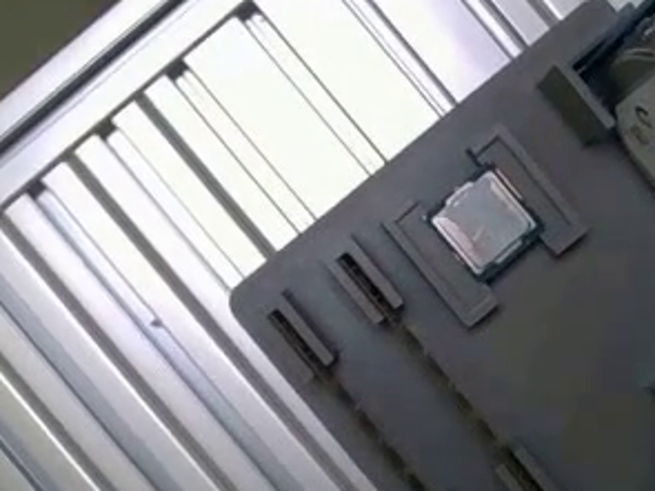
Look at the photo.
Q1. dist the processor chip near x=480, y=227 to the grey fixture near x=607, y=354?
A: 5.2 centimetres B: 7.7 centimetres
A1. B

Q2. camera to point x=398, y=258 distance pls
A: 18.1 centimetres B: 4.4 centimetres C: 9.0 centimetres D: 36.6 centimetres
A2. D

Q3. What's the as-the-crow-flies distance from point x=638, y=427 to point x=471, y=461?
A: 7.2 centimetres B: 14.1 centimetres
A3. A

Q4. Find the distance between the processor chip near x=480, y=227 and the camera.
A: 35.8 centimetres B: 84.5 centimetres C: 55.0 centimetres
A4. A

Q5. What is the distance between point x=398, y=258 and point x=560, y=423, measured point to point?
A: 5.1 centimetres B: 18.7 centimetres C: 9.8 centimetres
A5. C

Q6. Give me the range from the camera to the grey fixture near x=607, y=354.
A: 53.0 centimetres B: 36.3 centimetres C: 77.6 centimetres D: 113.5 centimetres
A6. B

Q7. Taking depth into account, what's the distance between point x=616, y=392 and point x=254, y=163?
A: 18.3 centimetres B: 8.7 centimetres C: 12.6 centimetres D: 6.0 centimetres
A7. A

